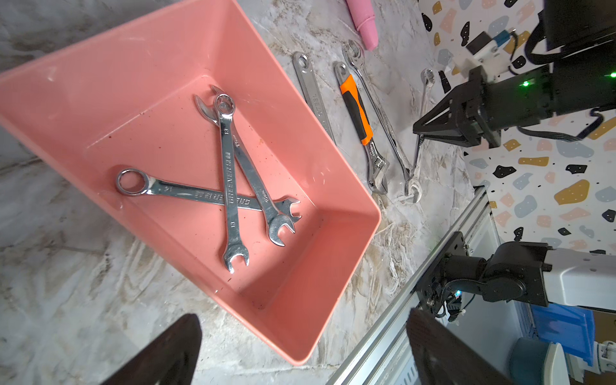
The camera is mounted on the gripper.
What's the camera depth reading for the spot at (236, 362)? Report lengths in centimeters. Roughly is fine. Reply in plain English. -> It's about 22cm away.
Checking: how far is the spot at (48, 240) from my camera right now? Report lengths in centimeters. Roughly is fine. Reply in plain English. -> 16cm from the camera.
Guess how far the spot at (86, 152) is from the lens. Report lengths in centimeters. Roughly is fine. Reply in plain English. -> Roughly 17cm from the viewpoint.
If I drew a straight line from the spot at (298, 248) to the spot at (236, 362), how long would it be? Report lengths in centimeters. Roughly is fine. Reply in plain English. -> Estimated: 12cm.
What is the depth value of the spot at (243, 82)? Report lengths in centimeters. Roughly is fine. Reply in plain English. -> About 21cm from the camera.
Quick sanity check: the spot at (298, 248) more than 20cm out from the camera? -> Yes
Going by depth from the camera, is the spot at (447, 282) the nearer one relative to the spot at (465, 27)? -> Yes
